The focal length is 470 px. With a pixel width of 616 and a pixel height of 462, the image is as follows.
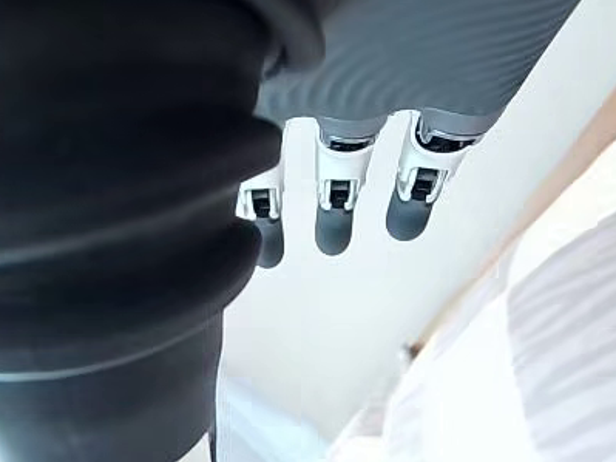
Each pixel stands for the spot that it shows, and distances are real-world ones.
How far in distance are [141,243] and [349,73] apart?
2.11 inches

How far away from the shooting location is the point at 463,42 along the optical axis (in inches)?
3.36

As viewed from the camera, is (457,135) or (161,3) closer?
(161,3)

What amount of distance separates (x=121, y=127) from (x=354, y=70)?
0.052 metres

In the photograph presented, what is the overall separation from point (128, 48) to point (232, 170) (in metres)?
0.019

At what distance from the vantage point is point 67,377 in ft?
0.196

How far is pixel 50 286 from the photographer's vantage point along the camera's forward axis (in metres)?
0.056

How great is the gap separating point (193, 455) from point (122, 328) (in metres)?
0.037

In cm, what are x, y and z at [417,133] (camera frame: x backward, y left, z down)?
(-14.6, -3.3, -2.9)

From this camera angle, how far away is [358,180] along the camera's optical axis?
0.172 metres

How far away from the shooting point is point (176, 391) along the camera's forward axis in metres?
0.071

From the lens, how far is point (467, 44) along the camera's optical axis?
85 millimetres

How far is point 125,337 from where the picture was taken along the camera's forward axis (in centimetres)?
5.7

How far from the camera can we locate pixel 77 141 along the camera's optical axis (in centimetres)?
4.9

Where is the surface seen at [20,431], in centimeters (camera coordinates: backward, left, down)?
(-6.6, 4.3, 3.0)

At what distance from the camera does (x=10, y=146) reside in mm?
47

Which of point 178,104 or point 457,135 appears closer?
point 178,104

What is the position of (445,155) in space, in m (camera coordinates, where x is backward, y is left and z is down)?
(-0.150, -0.042, -0.023)

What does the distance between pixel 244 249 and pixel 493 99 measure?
0.219 ft

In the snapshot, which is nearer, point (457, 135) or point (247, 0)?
point (247, 0)

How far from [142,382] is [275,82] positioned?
57 mm
